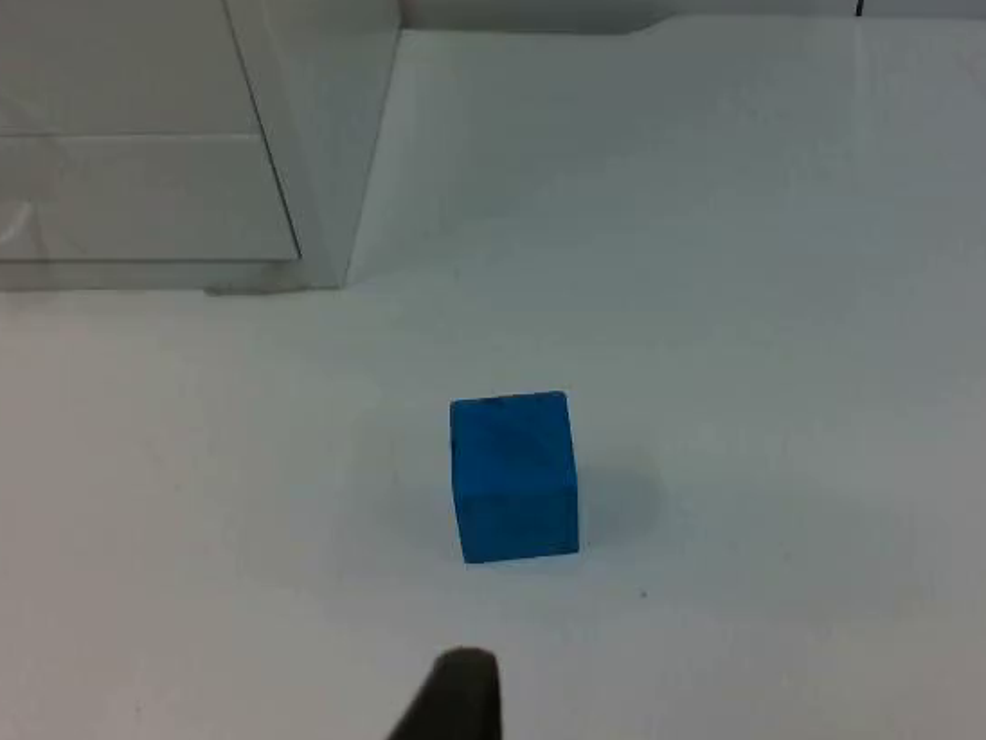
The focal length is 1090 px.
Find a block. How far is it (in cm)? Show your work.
Position in the image: (515, 469)
Edge pixels: (506, 396), (522, 557)
Span in the image = sqrt((522 - 506)^2 + (557 - 396)^2) = 162 px
Physical span ≈ 6.8 cm
Depth = focal length * physical span / span in the image = 1090 * 6.8 / 162 = 45.8 cm
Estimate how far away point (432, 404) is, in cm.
52.1
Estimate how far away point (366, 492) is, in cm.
48.9
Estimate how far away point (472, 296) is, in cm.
56.8
